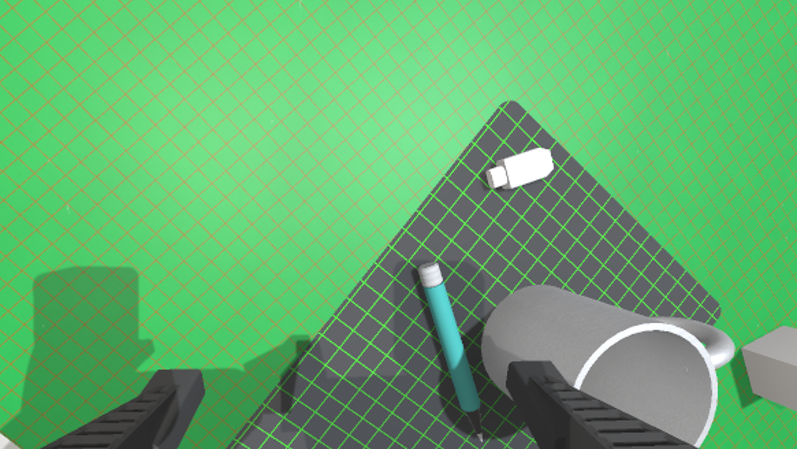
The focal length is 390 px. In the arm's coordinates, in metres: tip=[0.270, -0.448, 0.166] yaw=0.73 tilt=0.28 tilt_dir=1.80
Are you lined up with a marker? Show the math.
Marker: at (451, 342)
Spot straight below the gripper: (324, 276)
Error right in the image ~ 0.069 m
Error up in the image ~ -0.039 m
Image right, in the arm's axes = (cos(yaw), sin(yaw)) = (cos(0.73), sin(0.73)) = (0.745, 0.667)
Image up, in the arm's axes = (-sin(yaw), cos(yaw)) = (-0.667, 0.745)
Move = error right * image right + error up * image up = 0.069 * (0.745, 0.667) + (-0.039) * (-0.667, 0.745) = (0.077, 0.017) m
Target = tip + move = (0.270, -0.448) + (0.077, 0.017) = (0.347, -0.431) m
Length of the move = sqrt(0.077**2 + 0.017**2) = 0.079 m
Lined up (within 0.02 m)? 0.079 >= 0.02, so no
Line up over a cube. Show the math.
Cube: at (775, 366)
Spot straight below the gripper: (324, 276)
Error right in the image ~ 0.284 m
Error up in the image ~ -0.068 m
Image right, in the arm's axes = (cos(yaw), sin(yaw)) = (cos(0.73), sin(0.73)) = (0.745, 0.667)
Image up, in the arm's axes = (-sin(yaw), cos(yaw)) = (-0.667, 0.745)
Move = error right * image right + error up * image up = 0.284 * (0.745, 0.667) + (-0.068) * (-0.667, 0.745) = (0.257, 0.139) m
Target = tip + move = (0.270, -0.448) + (0.257, 0.139) = (0.527, -0.309) m
Length of the move = sqrt(0.257**2 + 0.139**2) = 0.292 m
Lined up before moving (within 0.02 m)? 0.292 >= 0.02, so no
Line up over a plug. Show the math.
Plug: at (521, 169)
Spot straight below the gripper: (324, 276)
Error right in the image ~ 0.110 m
Error up in the image ~ 0.057 m
Image right, in the arm's axes = (cos(yaw), sin(yaw)) = (cos(0.73), sin(0.73)) = (0.745, 0.667)
Image up, in the arm's axes = (-sin(yaw), cos(yaw)) = (-0.667, 0.745)
Move = error right * image right + error up * image up = 0.110 * (0.745, 0.667) + 0.057 * (-0.667, 0.745) = (0.044, 0.116) m
Target = tip + move = (0.270, -0.448) + (0.044, 0.116) = (0.314, -0.332) m
Length of the move = sqrt(0.044**2 + 0.116**2) = 0.124 m
Lined up before moving (within 0.02 m)? 0.124 >= 0.02, so no
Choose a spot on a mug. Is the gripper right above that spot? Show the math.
Mug: at (625, 373)
Spot straight below the gripper: (324, 276)
Error right in the image ~ 0.161 m
Error up in the image ~ -0.056 m
Image right, in the arm's axes = (cos(yaw), sin(yaw)) = (cos(0.73), sin(0.73)) = (0.745, 0.667)
Image up, in the arm's axes = (-sin(yaw), cos(yaw)) = (-0.667, 0.745)
Move = error right * image right + error up * image up = 0.161 * (0.745, 0.667) + (-0.056) * (-0.667, 0.745) = (0.157, 0.066) m
Target = tip + move = (0.270, -0.448) + (0.157, 0.066) = (0.427, -0.382) m
Length of the move = sqrt(0.157**2 + 0.066**2) = 0.170 m
Lined up (within 0.02 m)? 0.170 >= 0.02, so no
